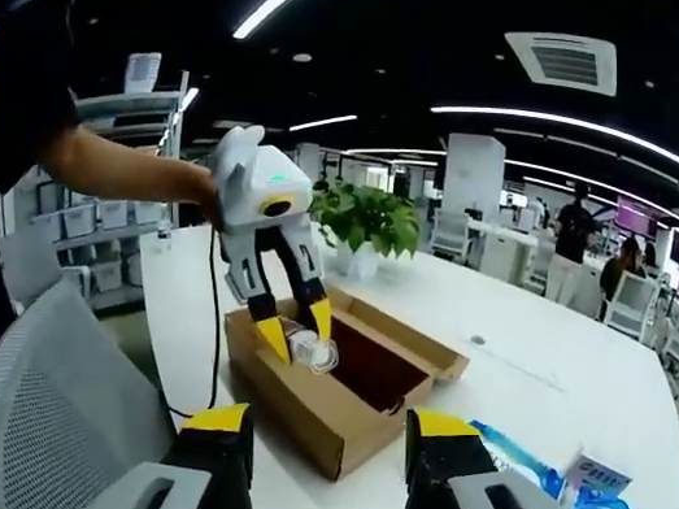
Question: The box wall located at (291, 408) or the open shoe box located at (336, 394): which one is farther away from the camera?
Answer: The open shoe box.

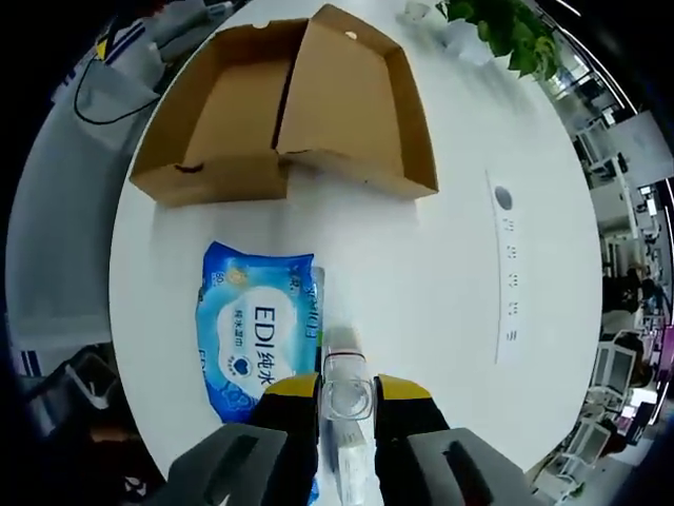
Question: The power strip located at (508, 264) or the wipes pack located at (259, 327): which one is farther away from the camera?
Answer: The power strip.

